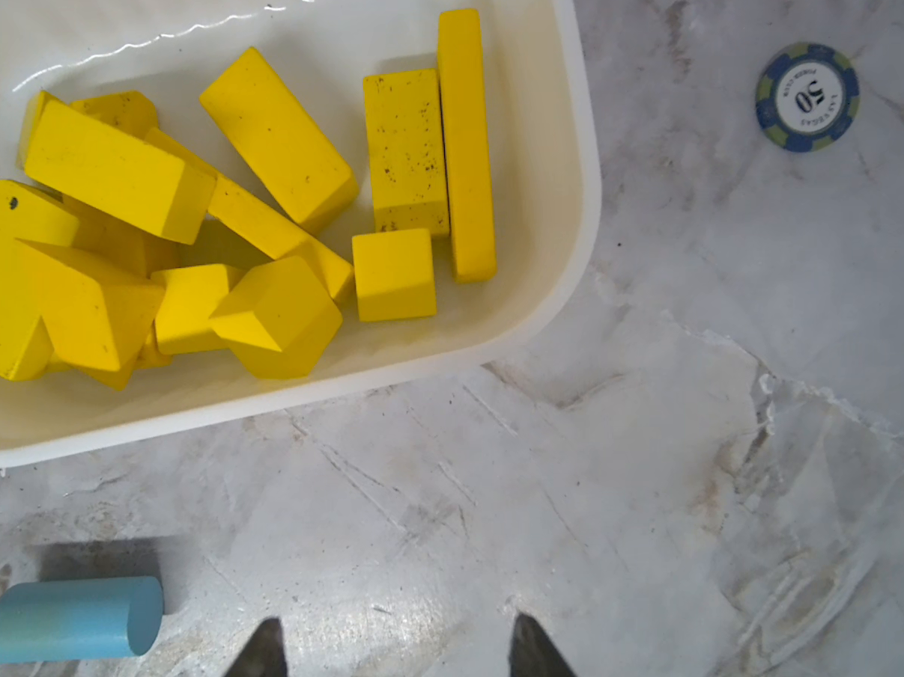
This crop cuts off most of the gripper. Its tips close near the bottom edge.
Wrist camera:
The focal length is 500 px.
Distance the end effector must still advance to draw level with the yellow cube at pixel (277, 319)? Answer in m.

0.096 metres

how far left right up down to get on the small yellow block at pixel (272, 132)
Answer in m.

Left 0.049 metres, up 0.075 metres

How far should I advance the hand so its fingertips are level with the small yellow block at pixel (272, 132)? Answer in m.

0.139 metres

What's the distance between the gripper's fingertips and the blue cylinder? Answer in m.

0.180 metres

